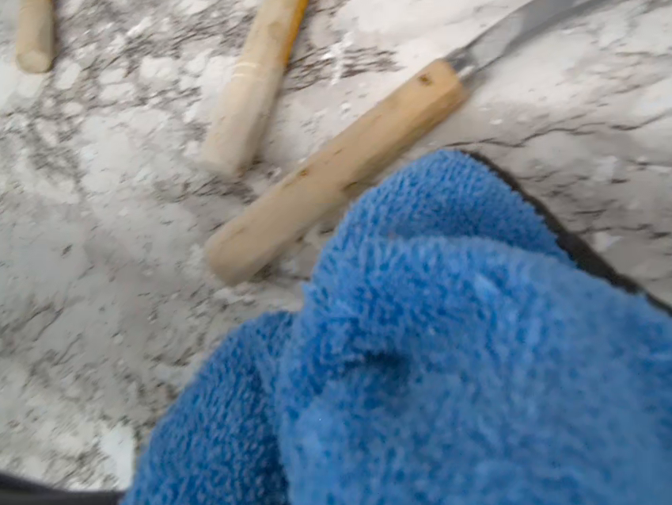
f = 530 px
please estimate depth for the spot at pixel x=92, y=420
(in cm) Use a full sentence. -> The distance from the camera to the spot at pixel x=92, y=420 is 25.8cm.
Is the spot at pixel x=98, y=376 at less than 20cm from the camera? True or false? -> false
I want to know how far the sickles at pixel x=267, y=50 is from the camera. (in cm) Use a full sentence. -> Measured from the camera, the sickles at pixel x=267, y=50 is 25.5cm away.
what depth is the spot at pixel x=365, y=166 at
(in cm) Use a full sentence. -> Looking through the camera, the spot at pixel x=365, y=166 is about 21.6cm away.
